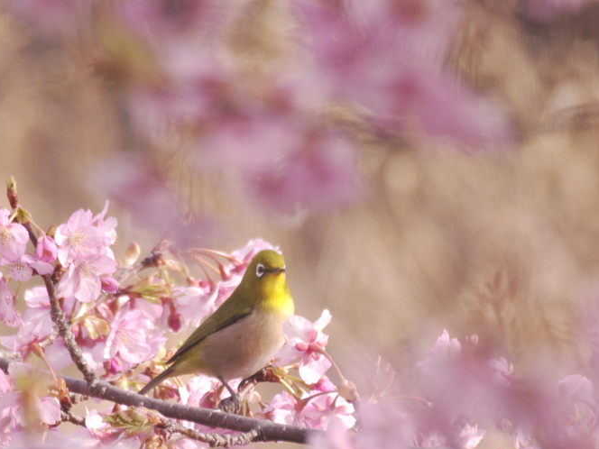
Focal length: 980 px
Input: Work out whether the bird at pixel [238, 329] or the spot at [218, 109] is the more distant one. Tell me briefly.
Output: My answer is the bird at pixel [238, 329].
Input: Which is at a greater distance from the camera, the spot at [339, 155] or the spot at [110, 349]? Tell me briefly.
Output: The spot at [110, 349] is further away.
Input: Estimate the distance from the camera to the spot at [371, 378]. Tell me briefly.
Output: Its depth is about 431 millimeters.
